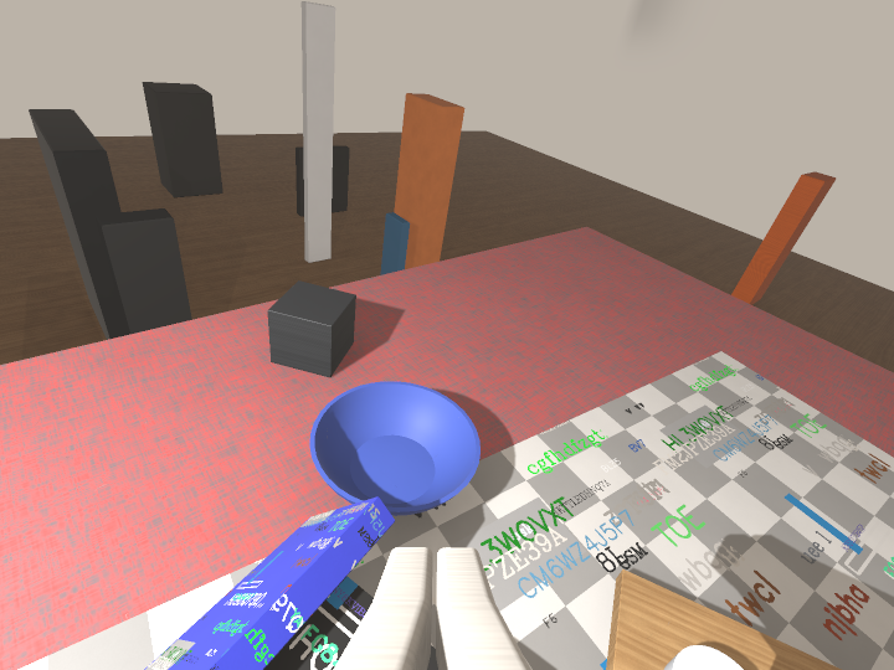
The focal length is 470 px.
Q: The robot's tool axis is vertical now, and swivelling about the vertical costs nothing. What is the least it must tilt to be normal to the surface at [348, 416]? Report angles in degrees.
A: Approximately 56°.
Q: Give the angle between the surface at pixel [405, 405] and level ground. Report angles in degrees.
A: Approximately 56°.
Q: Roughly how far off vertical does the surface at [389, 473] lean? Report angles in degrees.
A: Approximately 90°.
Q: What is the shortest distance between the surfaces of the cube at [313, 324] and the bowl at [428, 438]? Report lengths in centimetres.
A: Approximately 5.4 centimetres.
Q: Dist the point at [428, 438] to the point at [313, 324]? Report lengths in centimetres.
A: Approximately 13.0 centimetres.
